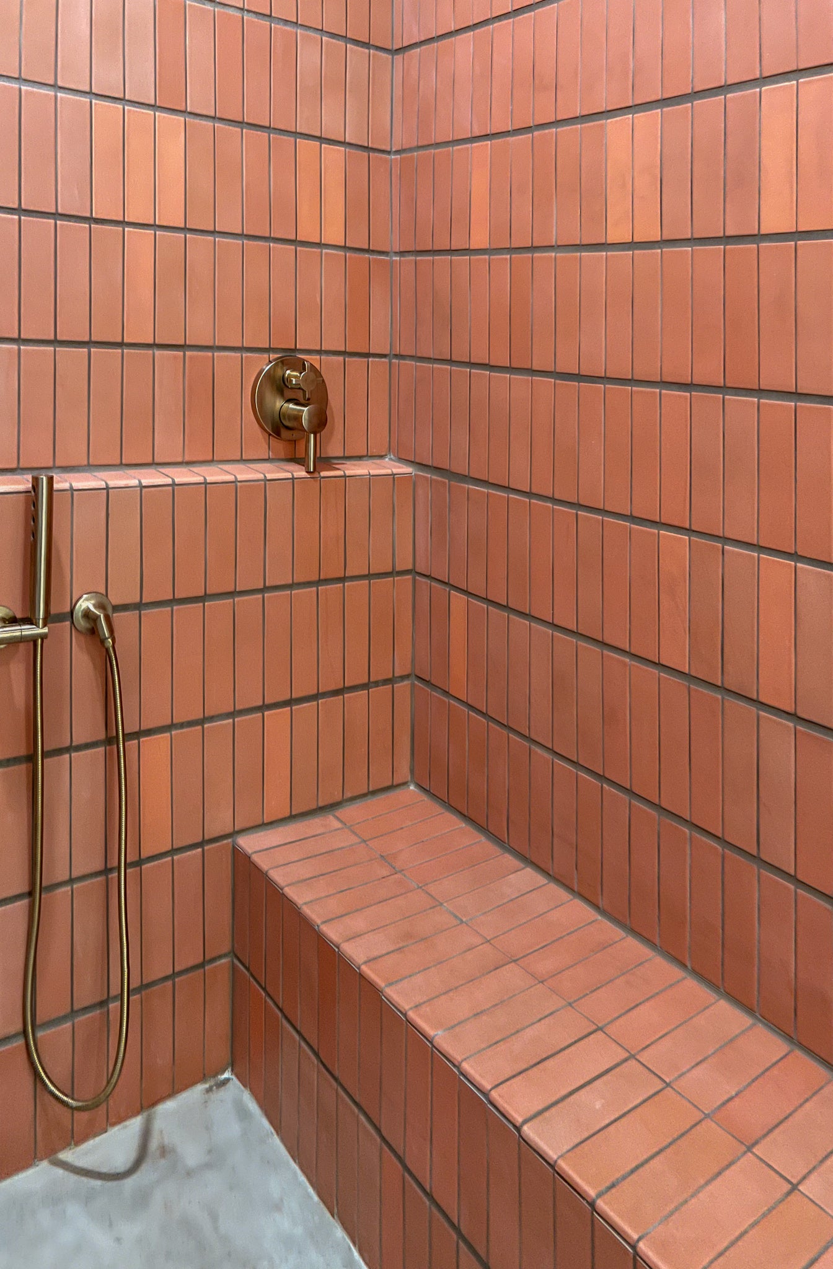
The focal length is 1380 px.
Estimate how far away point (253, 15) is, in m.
2.103
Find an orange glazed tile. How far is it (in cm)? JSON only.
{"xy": [668, 1179], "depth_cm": 156.1}
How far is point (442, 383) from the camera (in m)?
2.244
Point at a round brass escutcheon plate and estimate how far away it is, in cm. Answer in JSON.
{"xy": [286, 391], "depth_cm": 221.1}
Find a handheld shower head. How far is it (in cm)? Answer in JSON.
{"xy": [41, 551], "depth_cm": 189.3}
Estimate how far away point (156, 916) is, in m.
2.151
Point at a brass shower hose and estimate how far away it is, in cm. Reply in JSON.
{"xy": [38, 883], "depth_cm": 195.9}
